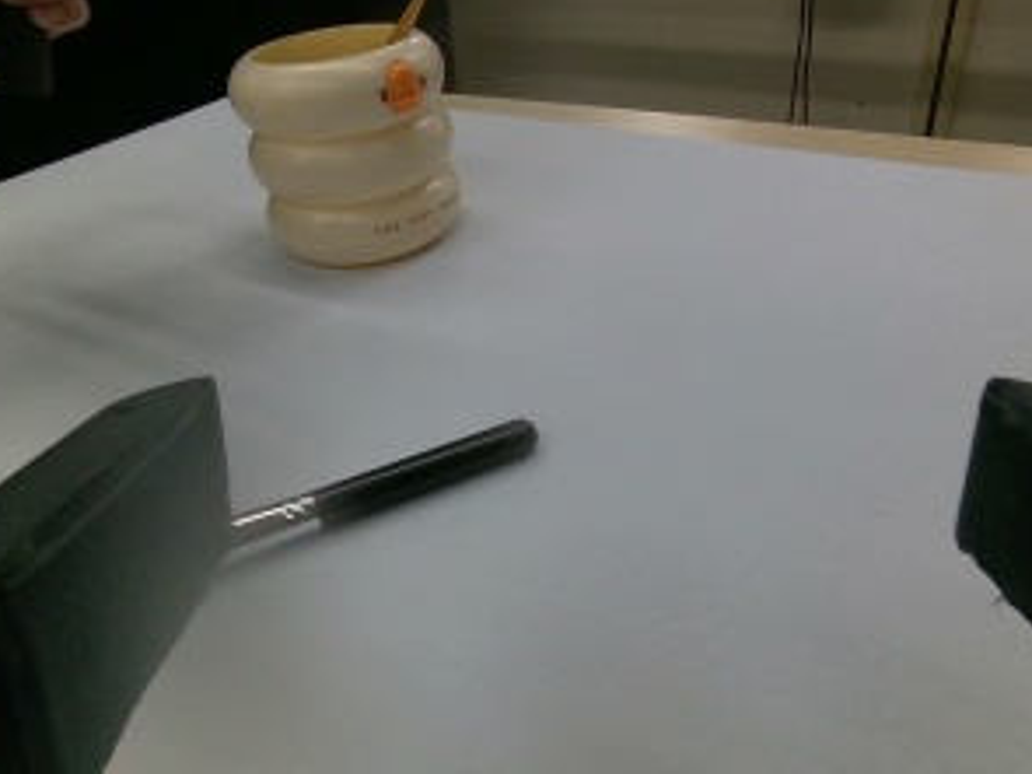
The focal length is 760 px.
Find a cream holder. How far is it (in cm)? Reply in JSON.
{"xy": [330, 92], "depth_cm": 32.8}
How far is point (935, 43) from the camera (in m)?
1.340
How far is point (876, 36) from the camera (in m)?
1.373
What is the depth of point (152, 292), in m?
0.384
